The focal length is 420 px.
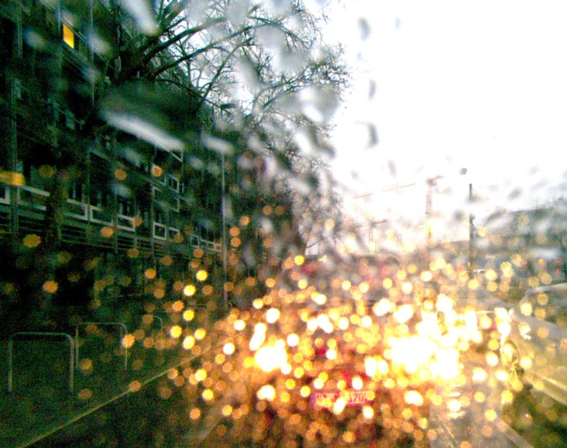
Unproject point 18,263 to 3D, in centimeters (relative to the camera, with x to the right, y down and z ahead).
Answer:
(-1352, 237, 2478)

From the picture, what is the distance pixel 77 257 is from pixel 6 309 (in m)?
4.12

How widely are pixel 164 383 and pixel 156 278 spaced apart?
26.8 metres

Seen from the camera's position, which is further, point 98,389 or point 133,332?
point 133,332

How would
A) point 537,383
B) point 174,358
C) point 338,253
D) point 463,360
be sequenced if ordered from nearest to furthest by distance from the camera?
1. point 537,383
2. point 463,360
3. point 174,358
4. point 338,253

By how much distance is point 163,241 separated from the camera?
105 ft

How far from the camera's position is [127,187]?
30.0 metres

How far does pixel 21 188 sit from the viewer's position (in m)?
19.1

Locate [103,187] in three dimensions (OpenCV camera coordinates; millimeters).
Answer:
(-10151, -1857, 27445)

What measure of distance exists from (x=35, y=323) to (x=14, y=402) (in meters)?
7.24

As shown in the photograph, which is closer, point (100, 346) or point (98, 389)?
point (98, 389)

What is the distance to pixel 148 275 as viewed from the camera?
32.7 m

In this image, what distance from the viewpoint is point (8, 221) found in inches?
716

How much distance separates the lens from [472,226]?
117ft

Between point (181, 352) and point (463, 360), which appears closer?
point (463, 360)

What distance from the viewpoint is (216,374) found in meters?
7.81

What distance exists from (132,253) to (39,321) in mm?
17110

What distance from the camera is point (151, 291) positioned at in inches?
1280

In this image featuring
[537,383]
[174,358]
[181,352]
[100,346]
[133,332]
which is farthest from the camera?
[133,332]

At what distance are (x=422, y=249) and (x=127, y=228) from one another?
36838 mm

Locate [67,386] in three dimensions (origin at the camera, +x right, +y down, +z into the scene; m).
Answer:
(-3.51, 2.77, 7.42)

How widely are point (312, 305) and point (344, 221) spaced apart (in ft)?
185

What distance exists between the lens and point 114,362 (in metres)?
9.03
